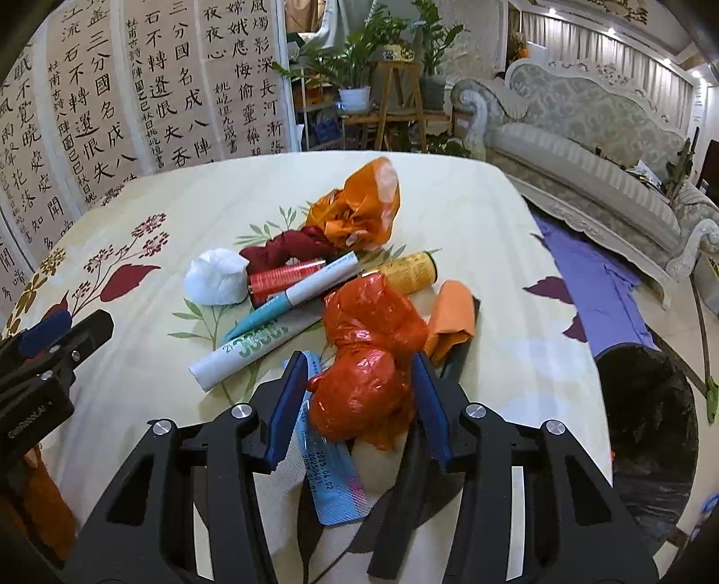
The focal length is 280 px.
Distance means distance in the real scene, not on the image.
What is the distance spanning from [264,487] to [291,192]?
282mm

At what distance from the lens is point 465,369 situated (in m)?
0.143

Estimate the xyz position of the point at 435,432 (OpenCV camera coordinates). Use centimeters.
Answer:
(2.3, 4.4, 7.6)

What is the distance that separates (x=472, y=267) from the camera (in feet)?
0.646

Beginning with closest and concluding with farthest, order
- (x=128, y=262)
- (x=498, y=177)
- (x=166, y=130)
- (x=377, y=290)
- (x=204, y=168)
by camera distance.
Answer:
1. (x=377, y=290)
2. (x=128, y=262)
3. (x=498, y=177)
4. (x=204, y=168)
5. (x=166, y=130)

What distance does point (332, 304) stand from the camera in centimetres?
13.6

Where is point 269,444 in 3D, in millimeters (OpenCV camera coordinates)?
(-26, 44, 67)

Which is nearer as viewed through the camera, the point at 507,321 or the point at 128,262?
the point at 507,321

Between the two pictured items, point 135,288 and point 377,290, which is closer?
point 377,290

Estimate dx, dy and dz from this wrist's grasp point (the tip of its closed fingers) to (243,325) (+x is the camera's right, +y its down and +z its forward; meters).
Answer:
(-0.068, -0.017, 0.019)

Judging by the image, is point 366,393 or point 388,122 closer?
point 366,393

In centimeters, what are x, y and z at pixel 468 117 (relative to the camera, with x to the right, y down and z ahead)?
(67.0, -106.7, 137.4)

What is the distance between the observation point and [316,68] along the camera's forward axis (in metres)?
1.002

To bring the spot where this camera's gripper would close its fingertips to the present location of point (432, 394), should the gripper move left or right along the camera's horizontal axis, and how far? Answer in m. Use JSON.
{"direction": "right", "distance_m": 0.024}

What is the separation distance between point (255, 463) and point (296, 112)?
1.476 metres

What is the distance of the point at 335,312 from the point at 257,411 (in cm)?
6.5

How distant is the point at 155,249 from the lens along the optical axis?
23.7cm

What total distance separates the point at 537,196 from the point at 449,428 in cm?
166.8

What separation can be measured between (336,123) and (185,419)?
1.641 m

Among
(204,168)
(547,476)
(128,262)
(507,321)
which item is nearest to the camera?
(547,476)

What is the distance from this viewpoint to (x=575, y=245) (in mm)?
1167

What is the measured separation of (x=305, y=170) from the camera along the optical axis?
1.098 feet

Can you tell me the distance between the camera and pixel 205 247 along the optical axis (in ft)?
0.756

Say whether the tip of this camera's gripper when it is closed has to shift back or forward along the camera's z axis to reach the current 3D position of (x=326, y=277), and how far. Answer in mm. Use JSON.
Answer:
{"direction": "forward", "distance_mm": 26}

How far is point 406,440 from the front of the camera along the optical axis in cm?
11.5

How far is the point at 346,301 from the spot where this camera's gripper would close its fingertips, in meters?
0.032

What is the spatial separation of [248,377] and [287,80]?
3.939 ft
